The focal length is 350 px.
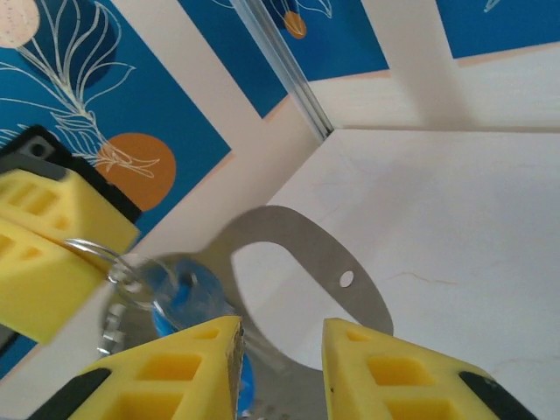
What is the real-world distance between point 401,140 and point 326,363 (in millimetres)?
666

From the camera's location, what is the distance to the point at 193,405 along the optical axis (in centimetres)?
5.5

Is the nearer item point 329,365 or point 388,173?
point 329,365

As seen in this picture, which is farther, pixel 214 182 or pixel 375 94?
pixel 214 182

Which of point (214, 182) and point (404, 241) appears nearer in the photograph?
point (404, 241)

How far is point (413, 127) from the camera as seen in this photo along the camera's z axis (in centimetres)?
70.6

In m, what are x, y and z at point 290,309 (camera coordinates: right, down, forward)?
(0.019, 0.157, 0.542)

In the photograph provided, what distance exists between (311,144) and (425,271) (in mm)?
548

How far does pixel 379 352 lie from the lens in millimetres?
72

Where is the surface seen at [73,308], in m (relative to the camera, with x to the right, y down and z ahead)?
(-0.064, 0.031, 0.106)

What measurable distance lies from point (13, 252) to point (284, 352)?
44.2 centimetres

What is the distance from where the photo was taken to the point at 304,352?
472mm

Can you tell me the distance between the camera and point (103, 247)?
4.18 inches

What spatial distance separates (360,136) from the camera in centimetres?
78.5

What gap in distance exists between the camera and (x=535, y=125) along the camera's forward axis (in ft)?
1.704

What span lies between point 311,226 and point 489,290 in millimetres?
328

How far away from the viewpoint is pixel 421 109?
0.655 meters
